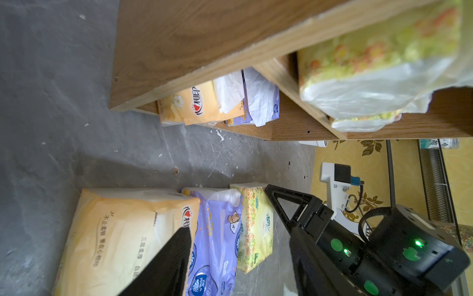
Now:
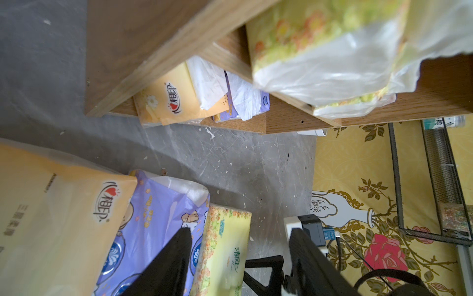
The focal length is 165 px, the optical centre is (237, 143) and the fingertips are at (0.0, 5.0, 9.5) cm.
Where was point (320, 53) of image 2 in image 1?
[376, 76]
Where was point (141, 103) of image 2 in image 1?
[164, 102]
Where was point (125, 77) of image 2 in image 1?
[174, 79]
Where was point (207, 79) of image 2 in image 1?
[228, 84]
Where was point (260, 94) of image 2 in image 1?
[273, 103]
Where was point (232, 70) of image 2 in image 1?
[276, 81]
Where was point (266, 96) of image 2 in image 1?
[277, 104]
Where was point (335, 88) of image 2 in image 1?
[364, 105]
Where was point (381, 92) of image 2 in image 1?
[398, 111]
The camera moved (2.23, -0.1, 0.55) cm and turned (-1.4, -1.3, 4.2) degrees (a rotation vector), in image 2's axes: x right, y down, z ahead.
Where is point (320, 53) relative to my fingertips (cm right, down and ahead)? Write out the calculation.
Same point in image 1: (376, 76)
Lens distortion: small
Without the rotation = (376, 76) rotated by (1.4, 1.3, -4.2) degrees = (379, 59)
Shift in x = 379 - 320 = 59 px
Pixels from centre = 379 - 237 = 142 px
Depth = (focal length * move right - pixels from centre * move ahead) / shift = (165 * 2.23 - 142 * 0.55) / 59 = (367.95 - 78.1) / 59 = 289.85 / 59 = 4.9 cm
Right of the camera ≈ 2.5 cm
Down from the camera ≈ -2.5 cm
From the fingertips = (right, down, depth) - fingertips = (2.5, -2.5, 4.9) - (0.0, 5.0, 9.5) = (2.5, -7.5, -4.6) cm
Would closing now pinch that exact spot? no
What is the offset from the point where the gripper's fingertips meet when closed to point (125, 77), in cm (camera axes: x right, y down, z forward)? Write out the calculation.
Same point in image 1: (174, 79)
Lens distortion: small
Without the rotation = (174, 79) rotated by (1.4, 1.3, -4.2) degrees = (173, 80)
Shift in x = 173 - 125 = 48 px
Pixels from centre = 173 - 237 = -64 px
Depth = (focal length * move right - pixels from centre * move ahead) / shift = (165 * 2.23 - (-64) * 0.55) / 48 = (367.95 - (-35.2)) / 48 = 403.15 / 48 = 8.4 cm
Right of the camera ≈ -5.7 cm
Down from the camera ≈ -3.1 cm
From the fingertips = (right, down, depth) - fingertips = (-5.7, -3.1, 8.4) - (0.0, 5.0, 9.5) = (-5.7, -8.1, -1.1) cm
Would closing now pinch that exact spot? no
